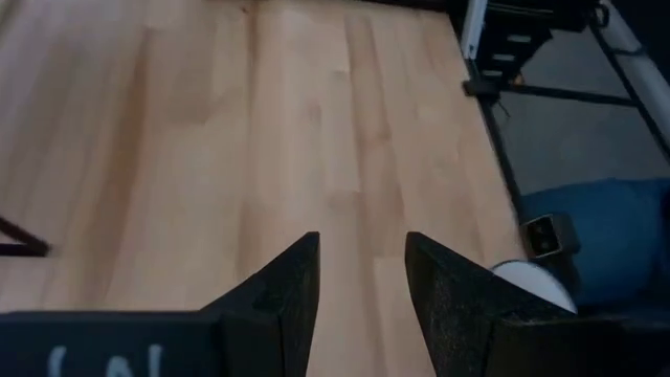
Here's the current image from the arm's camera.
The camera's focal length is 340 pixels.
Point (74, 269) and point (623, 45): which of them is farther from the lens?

My answer is point (623, 45).

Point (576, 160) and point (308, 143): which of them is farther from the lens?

My answer is point (576, 160).

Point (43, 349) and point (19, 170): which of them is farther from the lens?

My answer is point (19, 170).

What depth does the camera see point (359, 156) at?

About 42.5cm from the camera.

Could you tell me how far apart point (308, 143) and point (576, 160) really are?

About 176.4cm apart.

